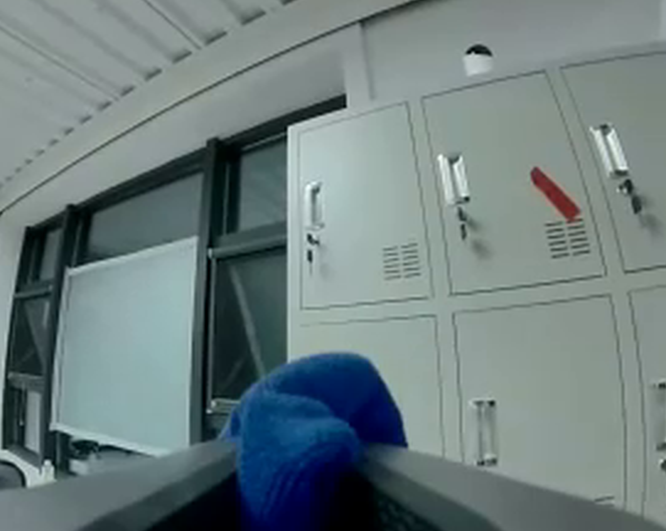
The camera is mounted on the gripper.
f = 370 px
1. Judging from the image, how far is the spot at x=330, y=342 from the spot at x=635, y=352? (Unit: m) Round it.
around 0.51 m
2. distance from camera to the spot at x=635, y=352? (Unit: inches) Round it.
around 19 in
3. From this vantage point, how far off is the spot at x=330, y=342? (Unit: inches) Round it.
around 27 in
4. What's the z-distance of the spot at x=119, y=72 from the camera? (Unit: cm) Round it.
around 180 cm
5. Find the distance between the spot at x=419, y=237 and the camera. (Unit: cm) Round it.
around 66 cm
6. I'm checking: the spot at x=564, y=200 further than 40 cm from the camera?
yes
